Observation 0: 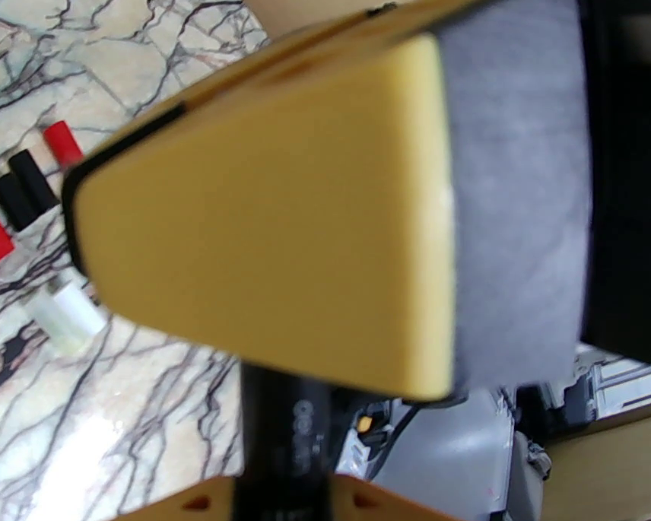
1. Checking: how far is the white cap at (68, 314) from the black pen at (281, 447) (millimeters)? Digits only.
207
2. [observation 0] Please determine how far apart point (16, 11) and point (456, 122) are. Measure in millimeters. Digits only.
345
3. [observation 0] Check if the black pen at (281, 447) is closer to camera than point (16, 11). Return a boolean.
true
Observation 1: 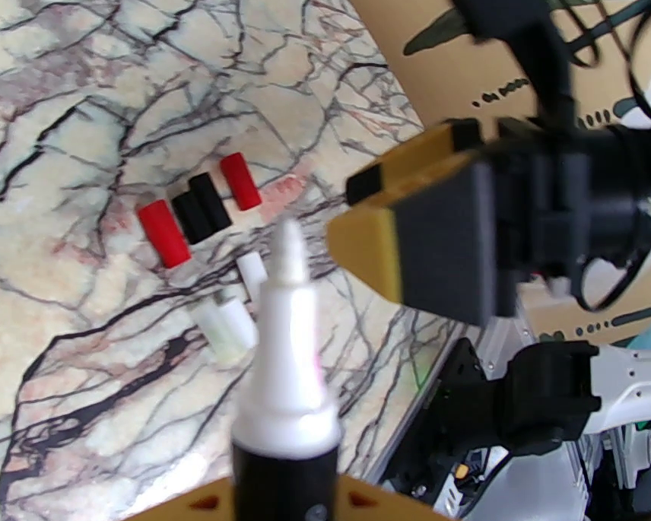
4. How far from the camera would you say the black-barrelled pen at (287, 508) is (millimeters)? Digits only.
55
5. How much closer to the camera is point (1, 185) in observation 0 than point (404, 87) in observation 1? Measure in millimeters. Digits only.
431
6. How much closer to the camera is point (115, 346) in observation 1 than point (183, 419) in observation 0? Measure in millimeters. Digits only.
52
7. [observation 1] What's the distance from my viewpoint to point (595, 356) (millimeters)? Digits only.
358
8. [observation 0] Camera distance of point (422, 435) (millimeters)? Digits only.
559
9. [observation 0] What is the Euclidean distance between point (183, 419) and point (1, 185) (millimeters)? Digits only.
176
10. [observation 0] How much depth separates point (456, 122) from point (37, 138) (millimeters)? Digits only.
219
